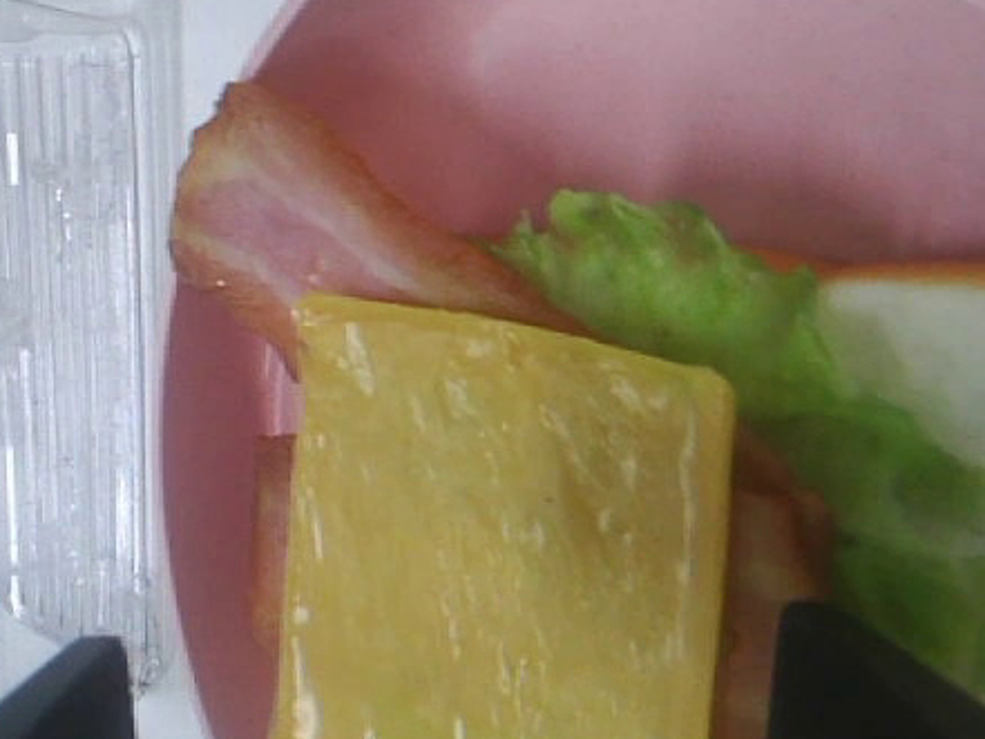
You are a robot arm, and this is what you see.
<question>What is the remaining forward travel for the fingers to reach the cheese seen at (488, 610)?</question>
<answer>approx. 0.04 m</answer>
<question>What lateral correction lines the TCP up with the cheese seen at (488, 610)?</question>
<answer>0.01 m to the right</answer>
